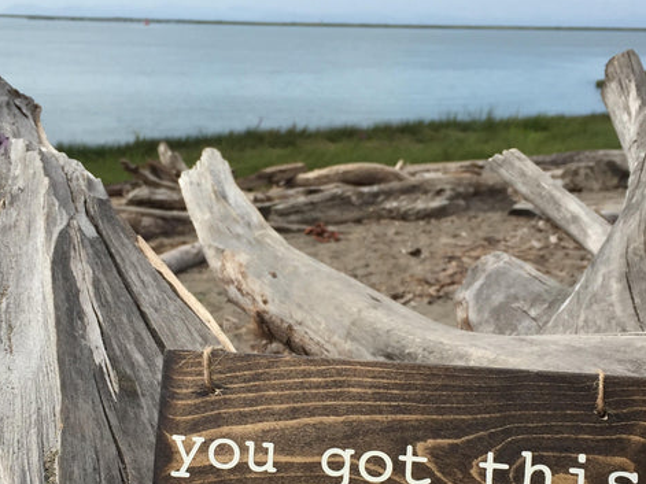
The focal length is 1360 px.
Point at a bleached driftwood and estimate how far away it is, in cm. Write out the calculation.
Position in the image: (552, 199)
Edges: (497, 154), (604, 242)
Apparent size = √((604 − 497)² + (242 − 154)²) = 139 px
True size ≈ 20.0 cm
Depth = focal length × true size ÷ apparent size = 1360 × 20.0 ÷ 139 = 195.7 cm
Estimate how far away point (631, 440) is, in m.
1.120
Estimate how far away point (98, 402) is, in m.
1.235
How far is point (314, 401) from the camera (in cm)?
114.1
